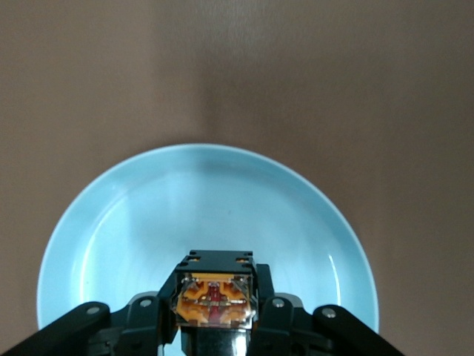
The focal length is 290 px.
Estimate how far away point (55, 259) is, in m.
0.169
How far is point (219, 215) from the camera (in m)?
0.169
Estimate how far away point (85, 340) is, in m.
0.098
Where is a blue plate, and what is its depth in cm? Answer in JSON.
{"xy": [172, 200], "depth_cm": 17.1}
